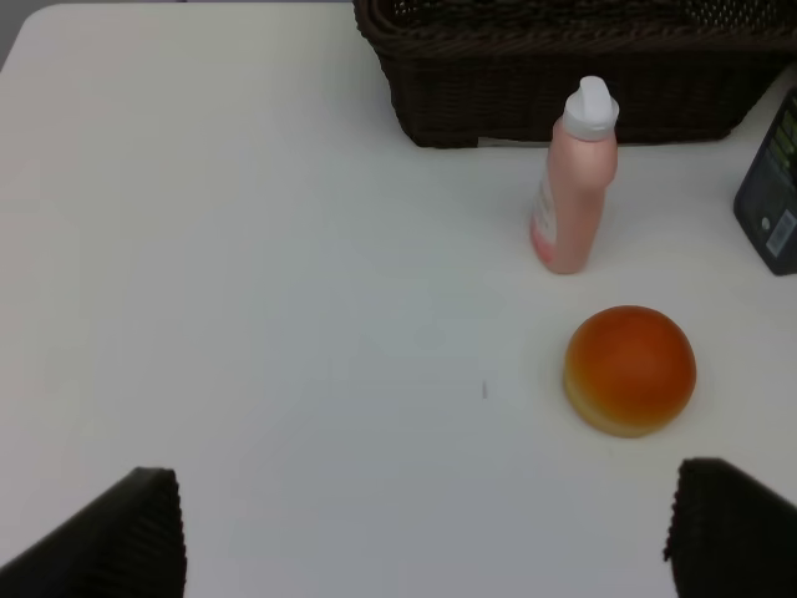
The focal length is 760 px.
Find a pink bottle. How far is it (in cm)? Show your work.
Pixel: (582, 155)
Endpoints: (547, 167), (609, 183)
Span in pixels = √((609 − 547)² + (183 − 167)²) = 64 px
Real span ≈ 3.6 cm
Distance from the camera = focal length × real span ÷ span in pixels = 760 × 3.6 ÷ 64 = 42.8 cm
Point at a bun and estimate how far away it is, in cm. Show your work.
Pixel: (629, 360)
Endpoints: (630, 307), (630, 436)
Span in pixels = 436 − 307 = 129 px
Real span ≈ 6.8 cm
Distance from the camera = focal length × real span ÷ span in pixels = 760 × 6.8 ÷ 129 = 40.1 cm
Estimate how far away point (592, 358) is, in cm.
39.6
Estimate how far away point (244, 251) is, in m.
0.49
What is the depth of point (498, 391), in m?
0.43
